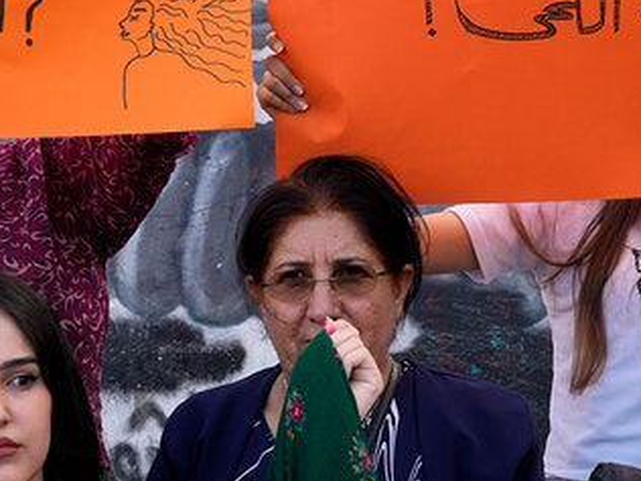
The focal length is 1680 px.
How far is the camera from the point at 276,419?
2.96 meters

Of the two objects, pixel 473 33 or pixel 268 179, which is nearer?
pixel 473 33

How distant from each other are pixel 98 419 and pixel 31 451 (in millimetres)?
811

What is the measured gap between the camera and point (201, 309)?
5.85 meters

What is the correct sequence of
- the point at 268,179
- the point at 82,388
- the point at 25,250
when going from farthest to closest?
1. the point at 268,179
2. the point at 25,250
3. the point at 82,388

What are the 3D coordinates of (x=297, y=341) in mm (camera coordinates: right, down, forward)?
(-40, 175, 2888)

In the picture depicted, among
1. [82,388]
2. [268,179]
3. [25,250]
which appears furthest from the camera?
[268,179]

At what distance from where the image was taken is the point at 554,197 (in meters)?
3.12

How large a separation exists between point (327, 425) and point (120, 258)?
11.4ft

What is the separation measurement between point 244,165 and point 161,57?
107 inches

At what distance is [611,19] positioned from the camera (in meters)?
3.11

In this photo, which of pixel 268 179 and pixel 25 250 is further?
pixel 268 179

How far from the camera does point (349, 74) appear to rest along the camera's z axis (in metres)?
3.13

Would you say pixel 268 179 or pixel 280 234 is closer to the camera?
pixel 280 234

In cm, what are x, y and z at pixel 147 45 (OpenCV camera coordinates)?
(-32, -36, 310)

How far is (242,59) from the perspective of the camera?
3.06 metres

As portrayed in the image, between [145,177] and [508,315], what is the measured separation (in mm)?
2463

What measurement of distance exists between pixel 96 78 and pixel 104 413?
3012 mm

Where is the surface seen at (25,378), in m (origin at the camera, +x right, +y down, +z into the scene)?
(-0.49, 0.23, 2.76)

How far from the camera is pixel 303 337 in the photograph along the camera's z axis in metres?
2.88

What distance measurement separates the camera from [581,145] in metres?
3.12

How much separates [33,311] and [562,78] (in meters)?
1.06

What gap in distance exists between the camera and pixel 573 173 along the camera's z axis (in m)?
3.12
